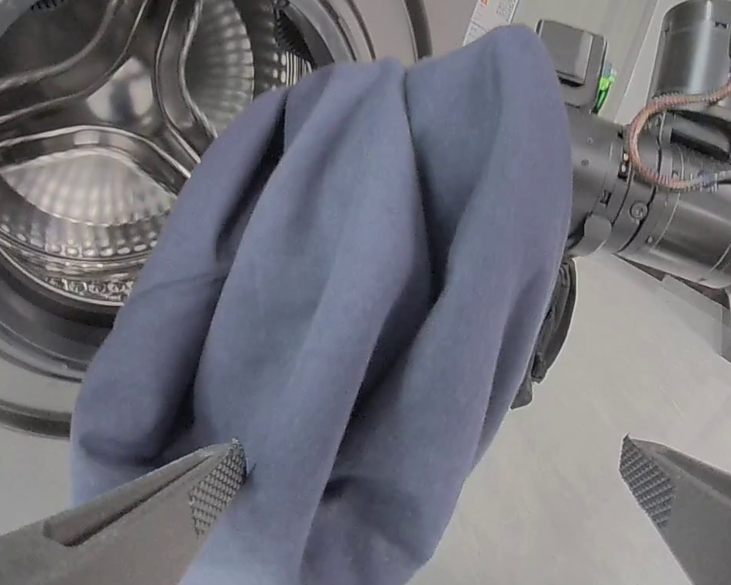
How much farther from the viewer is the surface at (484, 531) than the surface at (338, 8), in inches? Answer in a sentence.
Behind the surface at (338, 8), at a greater camera distance, sits the surface at (484, 531), by 13.1 in.
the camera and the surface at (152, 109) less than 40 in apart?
yes
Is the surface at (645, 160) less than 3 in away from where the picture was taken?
no
